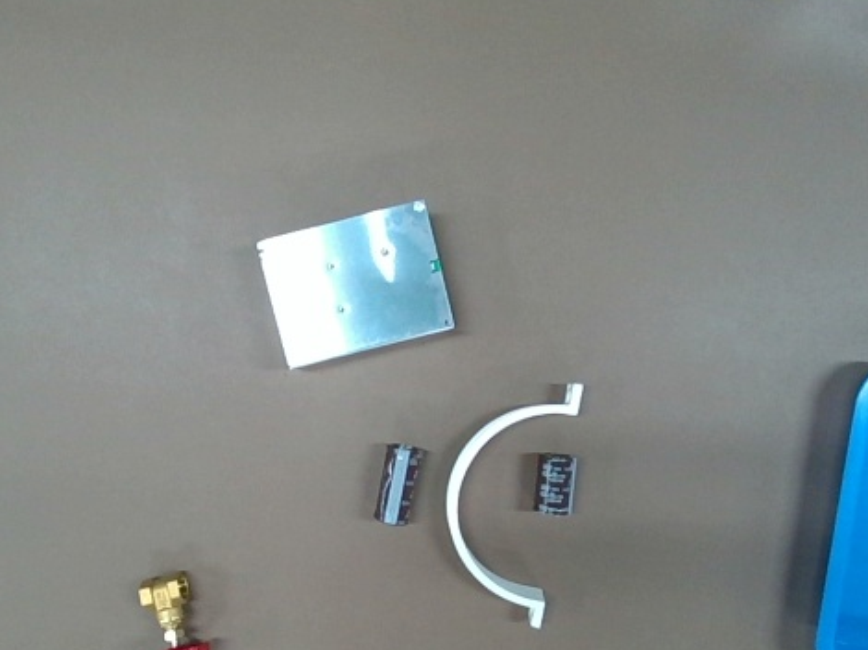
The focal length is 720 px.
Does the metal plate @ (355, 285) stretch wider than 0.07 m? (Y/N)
Y
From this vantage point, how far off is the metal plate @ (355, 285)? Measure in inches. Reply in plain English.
The metal plate @ (355, 285) has a depth from the camera of 21.3 in.
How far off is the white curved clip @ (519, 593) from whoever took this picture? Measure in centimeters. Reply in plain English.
The z-distance from the camera to the white curved clip @ (519, 593) is 57.9 cm.
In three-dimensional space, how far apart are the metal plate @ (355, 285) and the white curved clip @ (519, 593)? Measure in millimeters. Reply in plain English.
A string stretched from the metal plate @ (355, 285) to the white curved clip @ (519, 593) would measure 278 mm.
